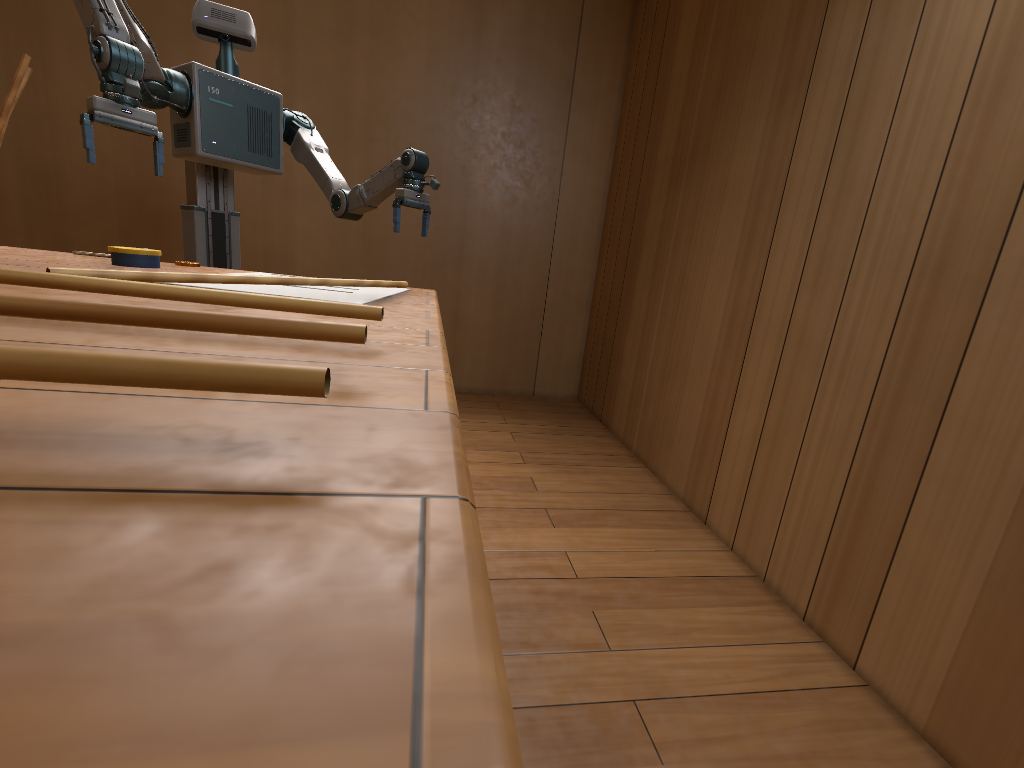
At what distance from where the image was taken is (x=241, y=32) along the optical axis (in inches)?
59.69

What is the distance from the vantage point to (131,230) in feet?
8.39

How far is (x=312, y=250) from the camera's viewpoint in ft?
8.96

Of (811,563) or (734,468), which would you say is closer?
(811,563)

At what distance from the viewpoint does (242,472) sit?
210 millimetres

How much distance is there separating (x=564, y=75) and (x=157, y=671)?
3.21m

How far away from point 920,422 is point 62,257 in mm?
1980

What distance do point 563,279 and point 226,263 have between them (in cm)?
187.2

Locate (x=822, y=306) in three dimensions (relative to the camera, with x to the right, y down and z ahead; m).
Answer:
(0.843, -0.210, 1.285)

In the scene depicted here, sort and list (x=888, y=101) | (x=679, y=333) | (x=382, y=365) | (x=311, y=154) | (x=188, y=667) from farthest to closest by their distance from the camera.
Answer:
(x=679, y=333), (x=311, y=154), (x=888, y=101), (x=382, y=365), (x=188, y=667)

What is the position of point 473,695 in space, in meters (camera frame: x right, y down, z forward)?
(-0.009, 0.076, 0.115)

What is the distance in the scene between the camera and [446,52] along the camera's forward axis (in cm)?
258.7

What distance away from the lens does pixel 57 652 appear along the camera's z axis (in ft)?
0.37

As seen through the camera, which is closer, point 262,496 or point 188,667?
point 188,667

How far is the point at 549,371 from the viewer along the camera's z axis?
3.16 m

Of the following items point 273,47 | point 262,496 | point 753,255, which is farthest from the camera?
point 273,47

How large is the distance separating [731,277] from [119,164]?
3039 mm

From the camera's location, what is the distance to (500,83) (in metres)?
2.67

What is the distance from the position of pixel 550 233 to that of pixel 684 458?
167.0 centimetres

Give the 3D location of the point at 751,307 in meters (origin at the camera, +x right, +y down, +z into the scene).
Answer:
(0.792, -0.253, 1.565)

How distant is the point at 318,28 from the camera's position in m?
2.46

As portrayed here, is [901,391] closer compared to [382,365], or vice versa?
[382,365]

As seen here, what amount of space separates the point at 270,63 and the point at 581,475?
103.30 inches
